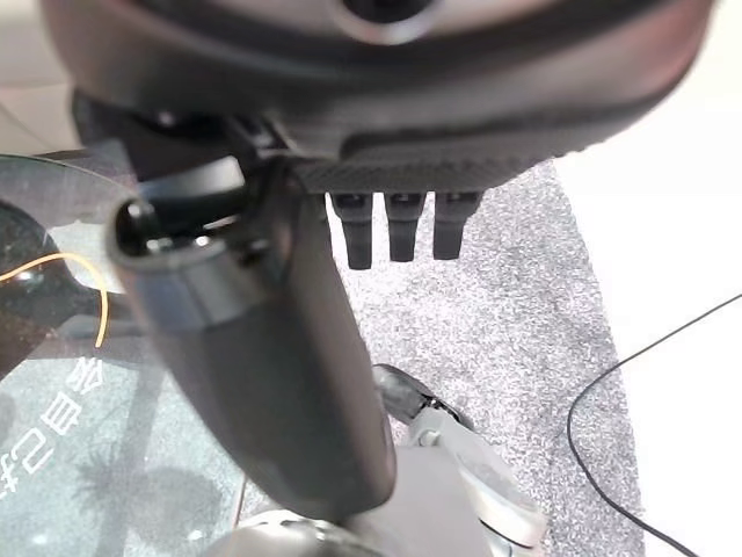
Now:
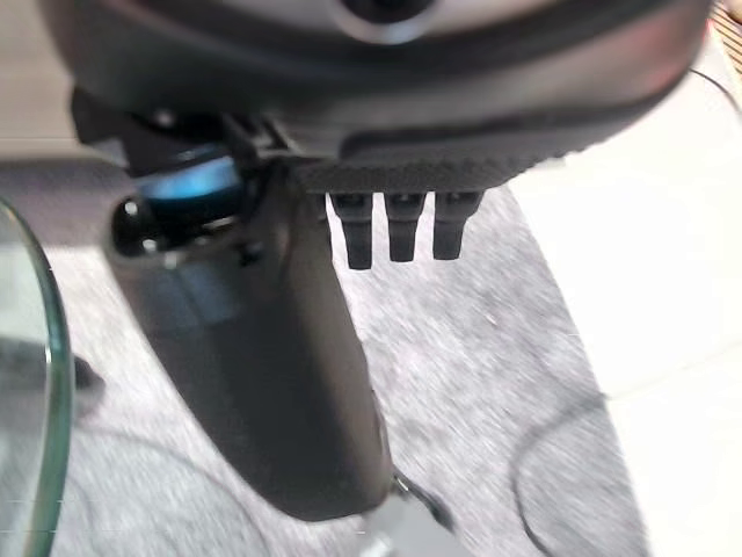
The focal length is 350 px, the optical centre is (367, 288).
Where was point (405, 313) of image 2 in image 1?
[437, 268]
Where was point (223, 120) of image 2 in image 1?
on the gripper
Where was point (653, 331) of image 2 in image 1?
[667, 278]
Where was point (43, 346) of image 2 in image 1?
hidden
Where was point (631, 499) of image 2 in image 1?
[623, 418]
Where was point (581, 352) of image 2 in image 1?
[595, 298]
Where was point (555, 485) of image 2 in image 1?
[559, 405]
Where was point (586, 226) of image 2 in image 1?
[615, 178]
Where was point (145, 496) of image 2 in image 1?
hidden
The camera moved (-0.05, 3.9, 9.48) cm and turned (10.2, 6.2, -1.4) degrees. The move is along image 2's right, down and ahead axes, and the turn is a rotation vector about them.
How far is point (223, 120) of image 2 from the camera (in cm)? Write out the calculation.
Same point in image 1: it moves with the camera, so can't triangulate
Depth: about 5.1 cm
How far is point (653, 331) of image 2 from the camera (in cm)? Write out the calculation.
Same point in image 1: (667, 278)
Lens distortion: small
Without the rotation = (667, 278) rotated by (-10.2, -6.2, 1.4) degrees = (609, 345)
Parallax in x = 609 - 653 = -44 px
Pixels from centre = 609 - 367 = 242 px
Depth = (focal length * move right - pixels from centre * move ahead) / parallax = (350 * (-0.05) - 242 * 9.48) / (-44) = (-17.5 - 2294.16) / (-44) = -2311.66 / (-44) = 52.5 cm
